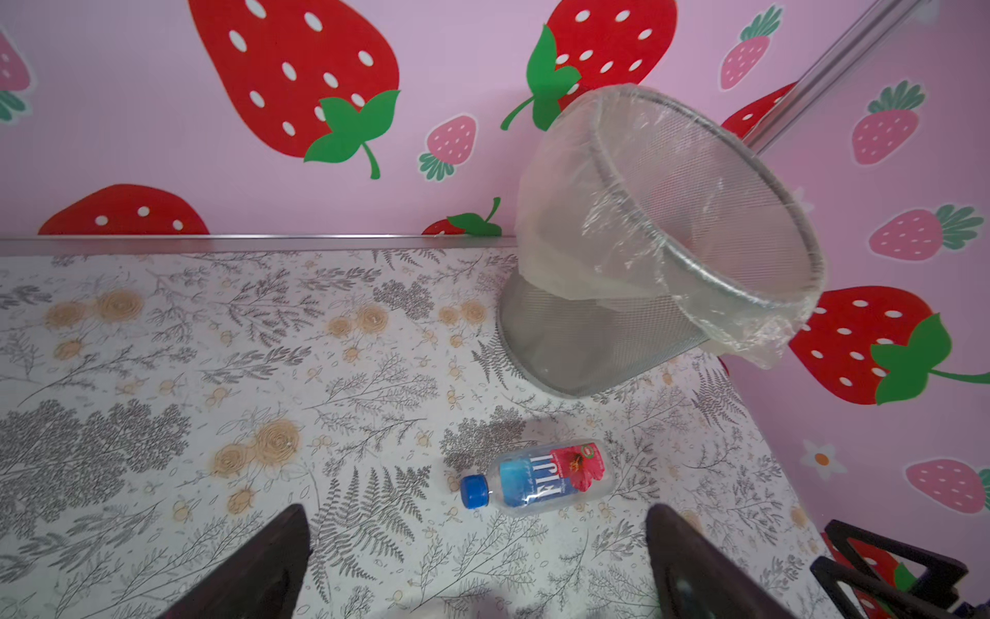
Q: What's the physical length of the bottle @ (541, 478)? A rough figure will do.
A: 17 cm.
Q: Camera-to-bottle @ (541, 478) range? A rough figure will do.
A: 36 cm.
